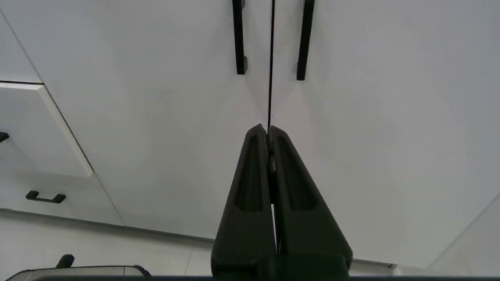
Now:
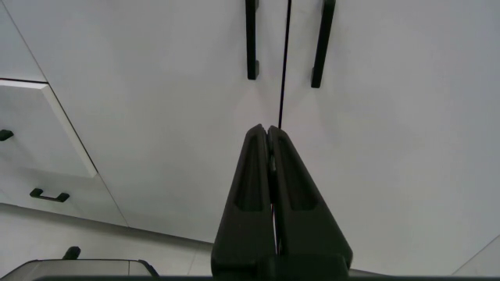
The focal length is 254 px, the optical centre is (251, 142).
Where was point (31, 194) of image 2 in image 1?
[27, 197]
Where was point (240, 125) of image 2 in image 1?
[231, 120]
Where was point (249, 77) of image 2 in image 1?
[238, 72]
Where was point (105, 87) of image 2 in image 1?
[100, 87]
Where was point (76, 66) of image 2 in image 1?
[71, 67]
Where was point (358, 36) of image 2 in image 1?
[338, 31]
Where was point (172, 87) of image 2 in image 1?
[165, 85]
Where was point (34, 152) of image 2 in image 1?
[30, 153]
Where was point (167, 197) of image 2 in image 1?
[163, 195]
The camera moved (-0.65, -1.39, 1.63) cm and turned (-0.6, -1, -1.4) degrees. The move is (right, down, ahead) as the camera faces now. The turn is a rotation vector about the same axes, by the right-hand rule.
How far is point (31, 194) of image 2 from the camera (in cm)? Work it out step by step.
Same point in image 1: (27, 197)
Lens distortion: small
With the camera's turn undone = (27, 197) rotated by (0.6, 1, 1.4) degrees = (34, 188)
Shift in y = 188 - 194 = -6 px, too small to triangulate
Depth ~ 64.2 cm
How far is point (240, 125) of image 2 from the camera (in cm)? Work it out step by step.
Same point in image 1: (231, 120)
Lens distortion: small
With the camera's turn undone = (231, 120) rotated by (0.6, 1, 1.4) degrees = (236, 117)
Shift in y = 117 - 125 = -8 px, too small to triangulate
Depth ~ 38.0 cm
